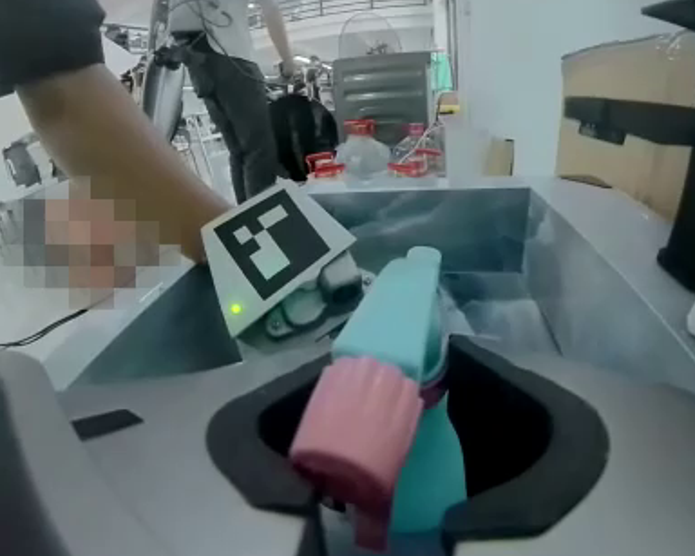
distance camera to pixel (609, 60) (cm) = 19
spatial distance pixel (609, 60) to pixel (505, 287) (cm) = 38
camera range to pixel (455, 326) (cm) = 31
proximity winner pixel (505, 287) vs pixel (498, 124) = pixel (505, 287)
range pixel (656, 258) to pixel (455, 326) (cm) = 22
pixel (514, 216) camera distance (cm) = 31
